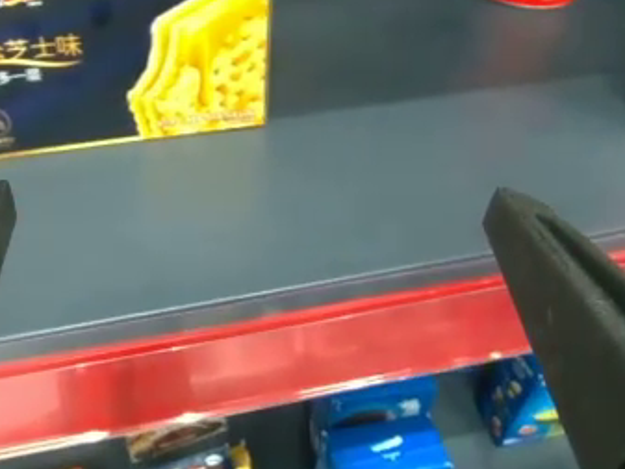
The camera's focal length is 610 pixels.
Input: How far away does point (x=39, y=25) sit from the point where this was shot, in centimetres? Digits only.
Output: 25.8
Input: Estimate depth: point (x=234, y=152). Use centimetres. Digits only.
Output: 32.1
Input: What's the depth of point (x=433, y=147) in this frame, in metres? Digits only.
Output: 0.340
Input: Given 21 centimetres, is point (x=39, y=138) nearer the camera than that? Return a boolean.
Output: false
